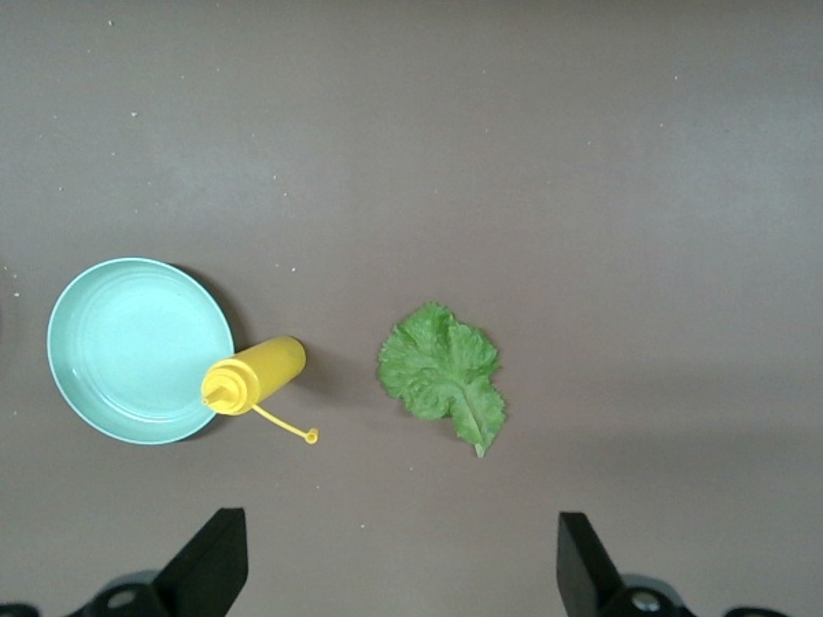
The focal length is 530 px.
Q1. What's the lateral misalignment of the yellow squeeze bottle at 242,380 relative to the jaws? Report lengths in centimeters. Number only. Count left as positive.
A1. 14.4

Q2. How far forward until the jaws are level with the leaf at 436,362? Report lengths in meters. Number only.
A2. 0.389

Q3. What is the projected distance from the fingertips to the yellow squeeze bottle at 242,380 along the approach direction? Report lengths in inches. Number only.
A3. 10.1

